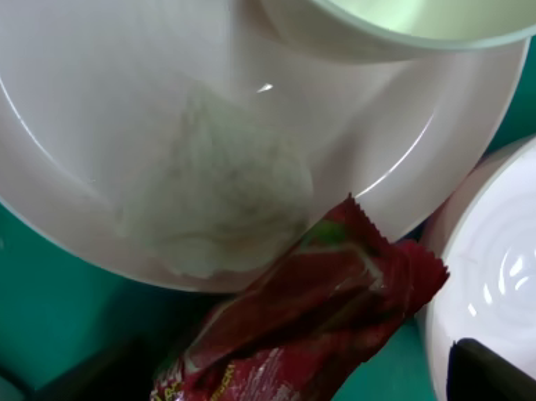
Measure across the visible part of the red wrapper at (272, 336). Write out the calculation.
Physical size ≈ 4.0 cm
Edge pixels: (233, 300), (334, 393)
Size in the image = √((334 − 233)² + (393 − 300)²) = 137 px
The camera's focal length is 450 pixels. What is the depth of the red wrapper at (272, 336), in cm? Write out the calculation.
Distance from the camera = focal length × physical size / size in the image = 450 × 4.0 / 137 = 13.1 cm
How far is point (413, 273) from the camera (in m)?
0.12
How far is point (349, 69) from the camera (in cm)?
15.3
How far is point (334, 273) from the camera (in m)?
0.13
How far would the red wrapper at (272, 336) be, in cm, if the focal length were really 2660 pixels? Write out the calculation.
Distance from the camera = focal length × physical size / size in the image = 2660 × 4.0 / 137 = 77.7 cm
